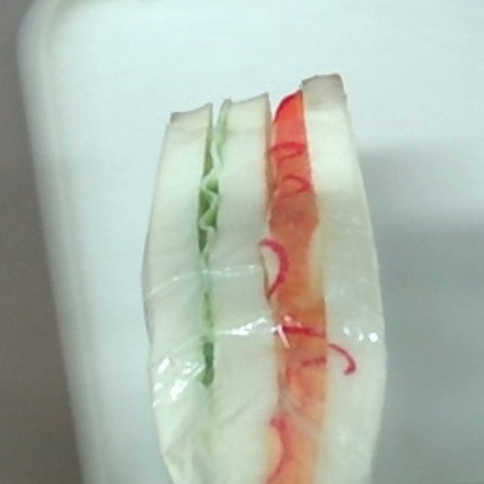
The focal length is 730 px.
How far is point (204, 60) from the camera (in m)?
0.313
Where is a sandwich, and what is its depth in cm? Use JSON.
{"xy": [268, 370], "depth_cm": 13.9}
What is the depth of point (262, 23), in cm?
30.9
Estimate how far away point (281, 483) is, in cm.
12.8
